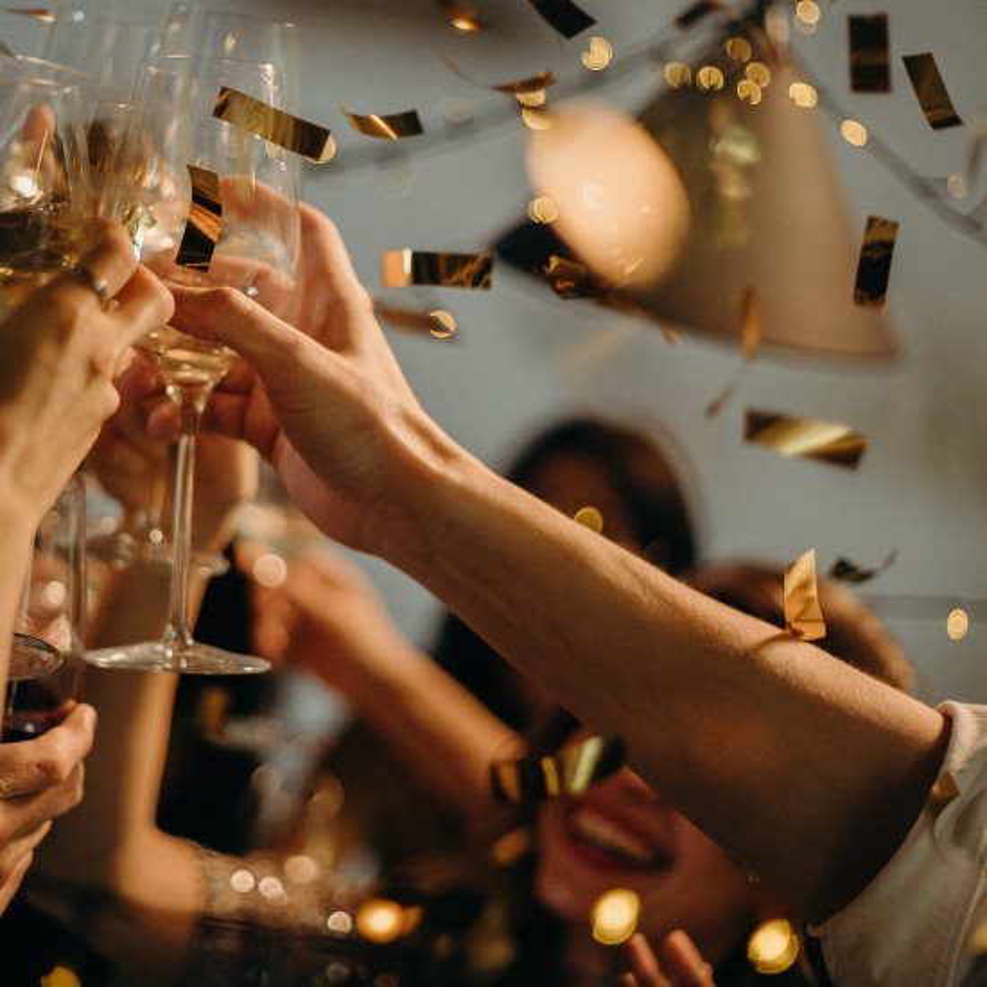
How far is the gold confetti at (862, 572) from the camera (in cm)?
133.3
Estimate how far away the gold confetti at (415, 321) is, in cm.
128.6
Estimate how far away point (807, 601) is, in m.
0.98
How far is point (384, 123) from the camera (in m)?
1.01
